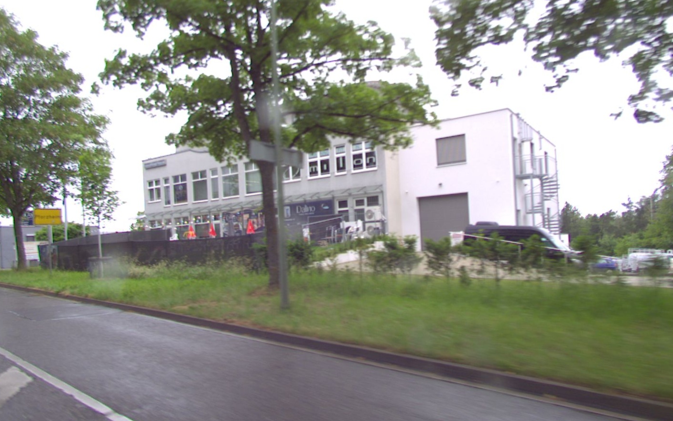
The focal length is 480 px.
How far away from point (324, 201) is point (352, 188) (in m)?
2.31

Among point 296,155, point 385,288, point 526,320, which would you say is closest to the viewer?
point 526,320

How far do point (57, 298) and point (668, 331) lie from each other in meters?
15.9

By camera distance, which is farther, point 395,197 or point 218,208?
point 218,208

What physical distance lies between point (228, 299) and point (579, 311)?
757 centimetres

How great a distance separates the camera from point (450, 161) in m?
30.0

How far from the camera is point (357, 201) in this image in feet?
103

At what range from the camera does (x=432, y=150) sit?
3047 centimetres

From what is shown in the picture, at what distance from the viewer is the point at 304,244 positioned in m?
18.5

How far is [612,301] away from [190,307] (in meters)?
7.93

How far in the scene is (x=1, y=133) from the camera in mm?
25674

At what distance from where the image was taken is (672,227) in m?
60.0

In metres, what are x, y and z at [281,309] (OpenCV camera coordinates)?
(-1.03, 1.81, 8.88)

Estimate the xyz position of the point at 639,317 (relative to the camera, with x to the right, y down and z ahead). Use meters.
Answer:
(4.03, 1.39, 6.27)

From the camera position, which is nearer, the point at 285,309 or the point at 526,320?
the point at 526,320

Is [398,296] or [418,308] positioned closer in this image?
[418,308]

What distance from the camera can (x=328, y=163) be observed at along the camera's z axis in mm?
40194

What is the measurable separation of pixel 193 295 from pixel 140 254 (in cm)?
1656

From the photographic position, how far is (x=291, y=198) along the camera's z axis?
34.4m

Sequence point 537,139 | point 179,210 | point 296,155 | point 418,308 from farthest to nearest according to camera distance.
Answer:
point 179,210
point 537,139
point 296,155
point 418,308

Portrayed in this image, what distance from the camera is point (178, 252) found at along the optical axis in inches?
937

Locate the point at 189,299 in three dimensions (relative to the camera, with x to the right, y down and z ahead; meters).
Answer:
(-3.54, 2.07, 11.39)

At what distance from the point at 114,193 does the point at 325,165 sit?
2336 cm
